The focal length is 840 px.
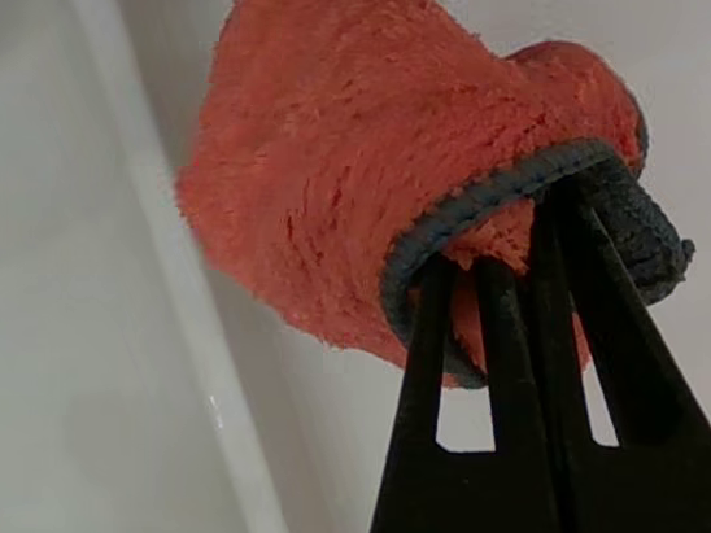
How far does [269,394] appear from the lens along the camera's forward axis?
1.197ft

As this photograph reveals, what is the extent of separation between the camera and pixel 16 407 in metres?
0.444

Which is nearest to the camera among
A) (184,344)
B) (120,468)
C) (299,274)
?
(299,274)

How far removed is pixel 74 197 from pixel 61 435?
129 millimetres

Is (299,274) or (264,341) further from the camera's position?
(264,341)

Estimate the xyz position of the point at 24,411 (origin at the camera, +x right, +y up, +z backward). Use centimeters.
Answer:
(-16.3, -7.1, -44.3)

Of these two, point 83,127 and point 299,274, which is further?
point 83,127

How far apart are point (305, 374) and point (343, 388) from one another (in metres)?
0.018

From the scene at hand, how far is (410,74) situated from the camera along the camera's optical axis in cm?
13.0

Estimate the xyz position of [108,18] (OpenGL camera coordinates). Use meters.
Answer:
(-0.089, 0.090, -0.312)

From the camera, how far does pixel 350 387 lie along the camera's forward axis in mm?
384

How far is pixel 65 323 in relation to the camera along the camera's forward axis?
0.423 m

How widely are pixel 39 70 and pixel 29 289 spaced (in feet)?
0.391

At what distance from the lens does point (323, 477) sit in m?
0.393

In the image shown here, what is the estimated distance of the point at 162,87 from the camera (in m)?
0.336

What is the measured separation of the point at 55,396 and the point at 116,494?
57 millimetres

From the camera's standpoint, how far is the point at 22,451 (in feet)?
1.467
